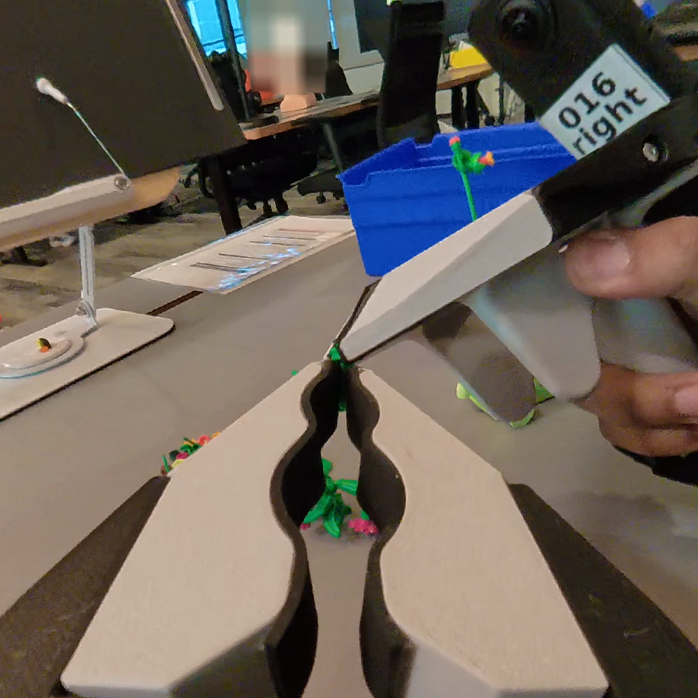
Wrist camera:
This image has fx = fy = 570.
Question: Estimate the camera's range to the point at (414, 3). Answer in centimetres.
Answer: 222.3 centimetres.

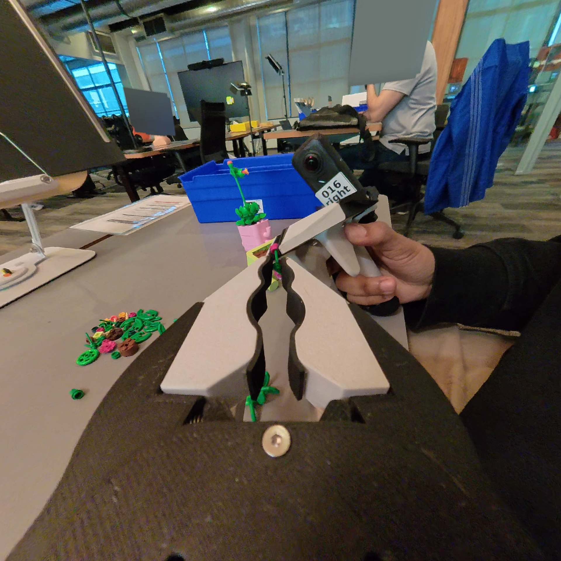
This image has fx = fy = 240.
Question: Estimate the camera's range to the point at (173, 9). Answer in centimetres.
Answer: 491.6 centimetres.

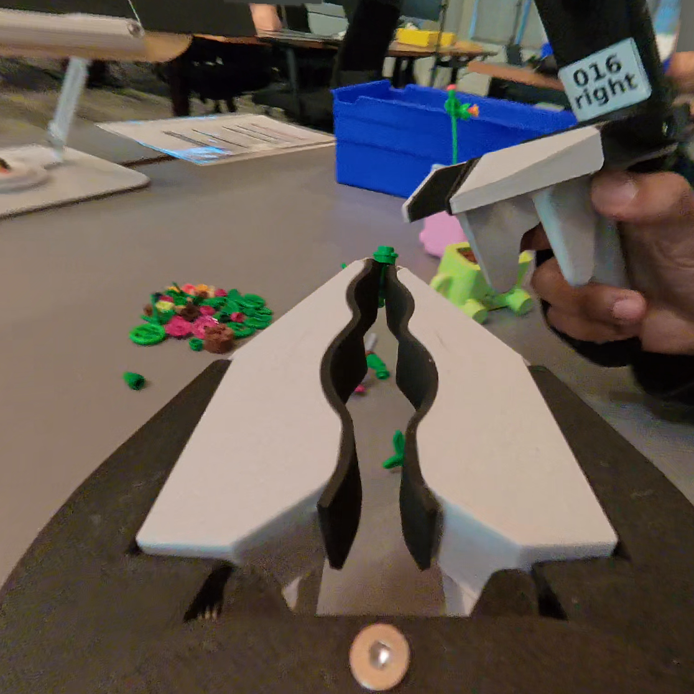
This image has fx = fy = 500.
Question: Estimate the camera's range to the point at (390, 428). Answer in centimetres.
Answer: 25.7 centimetres.

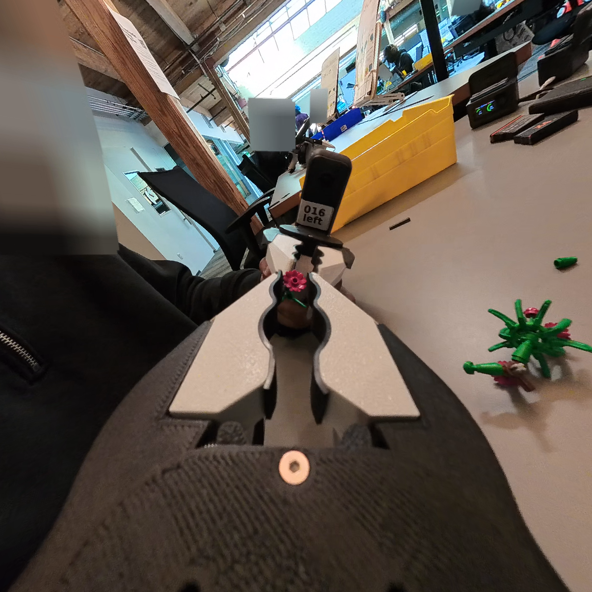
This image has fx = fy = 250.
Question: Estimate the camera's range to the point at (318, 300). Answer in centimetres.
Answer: 10.8 centimetres.

